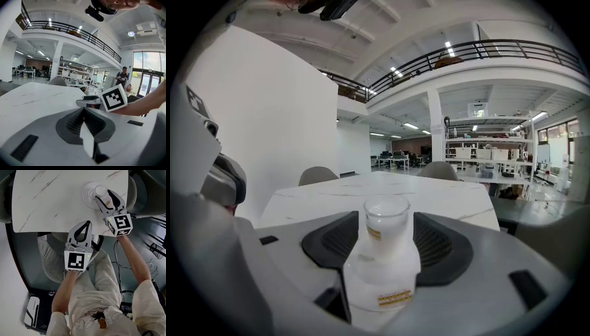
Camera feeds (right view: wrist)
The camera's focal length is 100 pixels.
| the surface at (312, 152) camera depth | 1.06 m |
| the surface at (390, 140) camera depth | 6.73 m |
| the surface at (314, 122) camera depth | 1.06 m |
